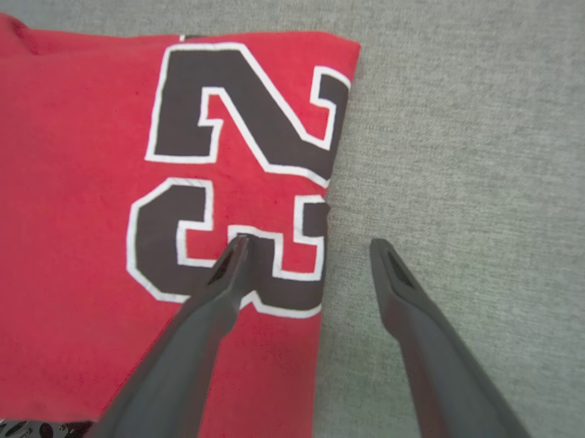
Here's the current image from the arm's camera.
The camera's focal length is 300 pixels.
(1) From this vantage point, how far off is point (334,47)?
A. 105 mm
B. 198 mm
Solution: A
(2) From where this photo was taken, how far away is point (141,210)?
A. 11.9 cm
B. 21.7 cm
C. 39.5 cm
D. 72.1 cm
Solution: A
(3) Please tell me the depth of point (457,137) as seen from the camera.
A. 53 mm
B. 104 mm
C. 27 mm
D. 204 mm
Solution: B
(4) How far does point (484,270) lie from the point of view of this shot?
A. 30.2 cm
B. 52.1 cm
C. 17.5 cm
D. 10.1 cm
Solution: D
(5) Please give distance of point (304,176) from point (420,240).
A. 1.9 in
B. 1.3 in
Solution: A
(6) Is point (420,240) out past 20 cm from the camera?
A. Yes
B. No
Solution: B
